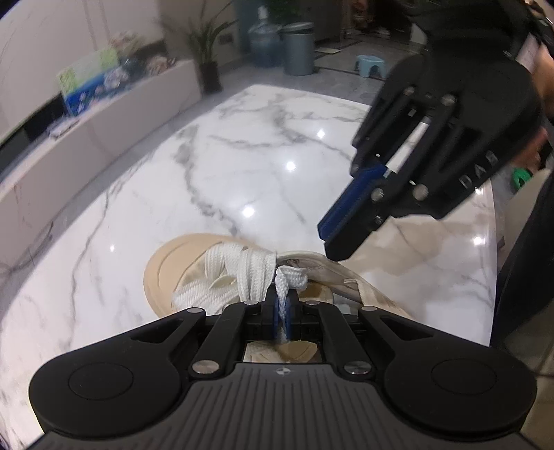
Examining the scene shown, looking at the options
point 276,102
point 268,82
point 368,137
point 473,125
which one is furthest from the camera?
point 268,82

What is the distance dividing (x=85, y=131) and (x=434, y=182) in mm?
1398

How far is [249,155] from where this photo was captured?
385 mm

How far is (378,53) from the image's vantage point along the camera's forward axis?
229.1 centimetres

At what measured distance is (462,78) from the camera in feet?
0.293

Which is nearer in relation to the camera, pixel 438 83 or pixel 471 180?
pixel 471 180

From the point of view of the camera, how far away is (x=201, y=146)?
414 millimetres

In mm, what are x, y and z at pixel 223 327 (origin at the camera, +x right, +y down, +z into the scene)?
(-21, 35, 87)

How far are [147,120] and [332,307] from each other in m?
1.513

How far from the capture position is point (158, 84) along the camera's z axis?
1.169 m

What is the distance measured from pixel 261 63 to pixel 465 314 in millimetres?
2250

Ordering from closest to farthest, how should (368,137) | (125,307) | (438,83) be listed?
(438,83)
(368,137)
(125,307)

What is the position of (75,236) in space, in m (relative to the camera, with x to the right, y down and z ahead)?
(-0.317, 0.010, 0.305)

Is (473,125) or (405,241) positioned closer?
(473,125)

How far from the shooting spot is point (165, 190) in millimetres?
349

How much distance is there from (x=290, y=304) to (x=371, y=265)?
16.4 centimetres

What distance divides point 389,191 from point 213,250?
12.6 cm

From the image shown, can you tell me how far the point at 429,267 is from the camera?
25.0 centimetres

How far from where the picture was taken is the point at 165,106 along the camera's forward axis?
1285mm

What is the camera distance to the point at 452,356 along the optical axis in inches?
2.14

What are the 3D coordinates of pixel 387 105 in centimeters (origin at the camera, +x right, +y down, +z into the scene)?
(6.9, -8.1, 14.5)

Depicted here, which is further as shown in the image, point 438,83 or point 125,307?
point 125,307

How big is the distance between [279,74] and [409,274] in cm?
195.3
